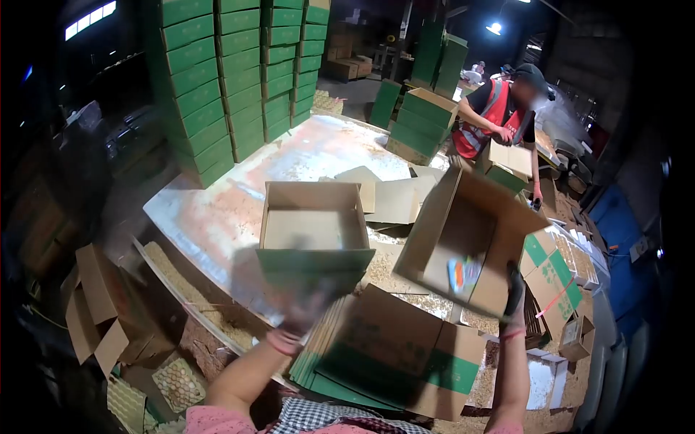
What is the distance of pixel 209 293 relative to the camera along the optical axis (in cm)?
70.6

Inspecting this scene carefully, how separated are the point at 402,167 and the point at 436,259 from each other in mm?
820

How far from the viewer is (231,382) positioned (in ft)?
0.802

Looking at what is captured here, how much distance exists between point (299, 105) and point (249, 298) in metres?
1.018

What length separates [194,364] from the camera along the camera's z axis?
0.920 metres

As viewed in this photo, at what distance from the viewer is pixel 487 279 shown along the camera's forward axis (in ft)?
1.096

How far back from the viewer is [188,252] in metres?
0.649

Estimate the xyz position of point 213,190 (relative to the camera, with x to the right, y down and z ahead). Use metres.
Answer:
(-0.541, -0.101, 0.856)

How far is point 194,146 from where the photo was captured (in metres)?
0.692

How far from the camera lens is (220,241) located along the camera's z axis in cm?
70.2

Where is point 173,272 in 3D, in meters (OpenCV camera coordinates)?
(-0.682, 0.244, 0.715)

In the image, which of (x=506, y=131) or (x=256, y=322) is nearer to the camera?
(x=256, y=322)

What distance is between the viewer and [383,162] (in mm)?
1106

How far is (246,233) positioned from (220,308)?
301 millimetres

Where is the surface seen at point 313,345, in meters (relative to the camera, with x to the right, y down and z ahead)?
(-0.062, 0.338, 0.494)

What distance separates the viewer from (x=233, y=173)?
36.61 inches

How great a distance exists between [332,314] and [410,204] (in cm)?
48.0

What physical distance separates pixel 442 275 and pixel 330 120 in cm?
123.6

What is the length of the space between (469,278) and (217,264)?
710 mm
